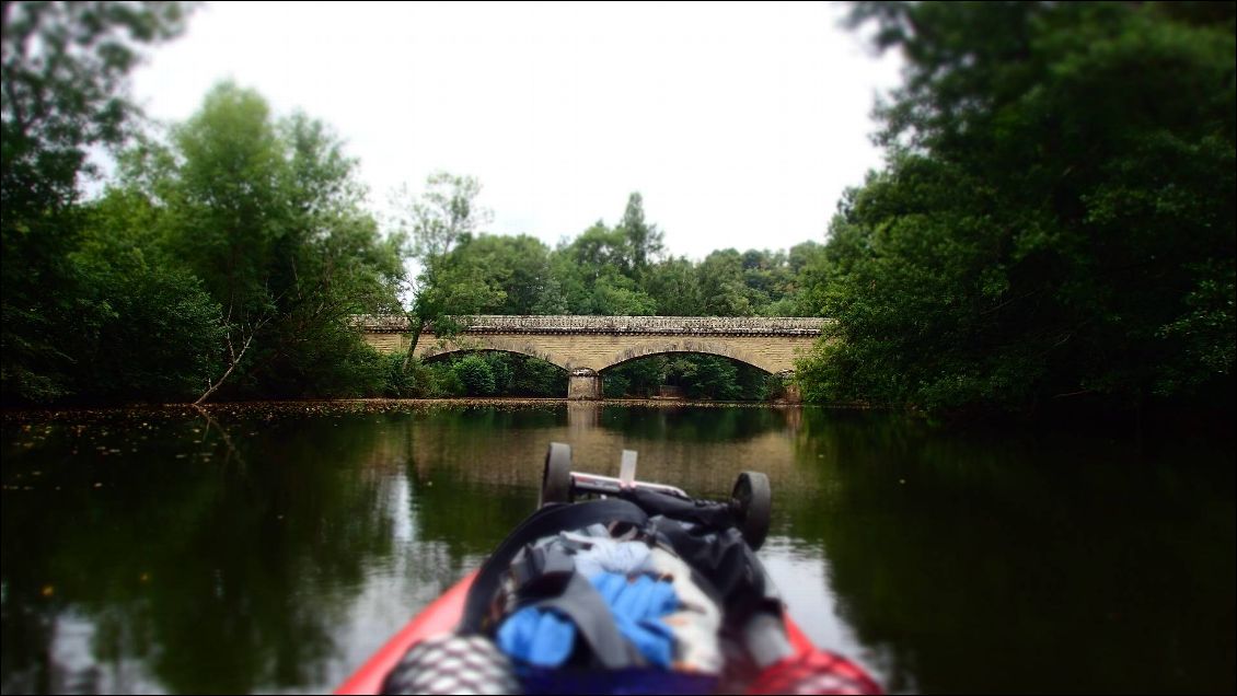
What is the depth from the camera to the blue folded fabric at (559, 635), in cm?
199.2
